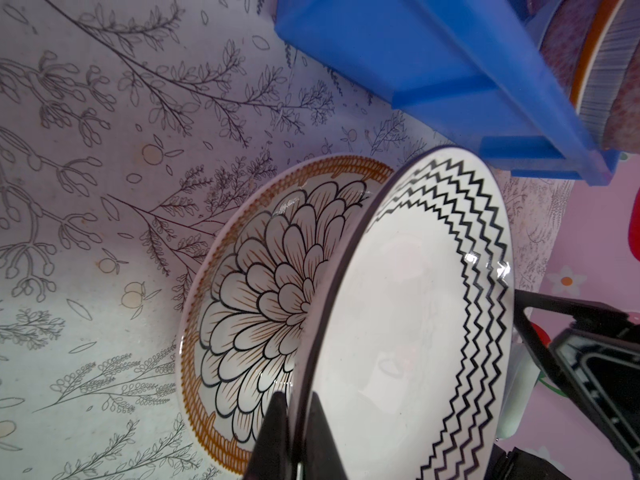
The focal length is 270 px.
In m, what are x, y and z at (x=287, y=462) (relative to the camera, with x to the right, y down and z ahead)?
(-0.008, 0.049, 0.061)

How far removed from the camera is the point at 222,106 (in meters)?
0.14

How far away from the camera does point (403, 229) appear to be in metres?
0.16

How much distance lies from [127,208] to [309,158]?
0.11 m

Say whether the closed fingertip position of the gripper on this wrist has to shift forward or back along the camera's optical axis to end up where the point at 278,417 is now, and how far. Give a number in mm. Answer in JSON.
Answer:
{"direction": "back", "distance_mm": 18}

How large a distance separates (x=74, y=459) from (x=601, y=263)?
870mm

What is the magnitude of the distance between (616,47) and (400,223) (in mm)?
189

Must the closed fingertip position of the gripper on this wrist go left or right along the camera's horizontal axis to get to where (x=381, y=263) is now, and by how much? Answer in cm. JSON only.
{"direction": "right", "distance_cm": 4.3}

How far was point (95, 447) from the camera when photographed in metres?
0.13

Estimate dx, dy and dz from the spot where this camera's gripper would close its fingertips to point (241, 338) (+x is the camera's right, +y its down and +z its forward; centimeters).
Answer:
(-4.2, 0.4, 7.4)

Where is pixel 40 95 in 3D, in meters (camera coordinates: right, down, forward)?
(-0.111, -0.054, 0.099)

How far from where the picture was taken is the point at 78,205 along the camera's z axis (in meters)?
0.11

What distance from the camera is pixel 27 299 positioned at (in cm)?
10.5

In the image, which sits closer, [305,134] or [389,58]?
[389,58]

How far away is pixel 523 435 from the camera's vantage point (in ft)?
2.20

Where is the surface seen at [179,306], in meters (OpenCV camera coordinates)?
(-0.082, 0.036, 0.147)

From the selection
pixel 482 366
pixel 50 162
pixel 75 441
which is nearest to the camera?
pixel 50 162

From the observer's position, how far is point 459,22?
10.2cm

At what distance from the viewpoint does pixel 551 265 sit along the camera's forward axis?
671 mm

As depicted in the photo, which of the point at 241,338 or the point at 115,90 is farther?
the point at 241,338

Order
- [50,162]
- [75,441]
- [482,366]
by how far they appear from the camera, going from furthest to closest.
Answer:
[482,366], [75,441], [50,162]

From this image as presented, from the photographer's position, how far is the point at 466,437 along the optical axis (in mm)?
189

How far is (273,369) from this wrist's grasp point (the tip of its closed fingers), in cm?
10.5

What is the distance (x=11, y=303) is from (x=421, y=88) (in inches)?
9.34

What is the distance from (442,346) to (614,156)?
0.869 feet

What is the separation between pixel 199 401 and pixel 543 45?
1.095 feet
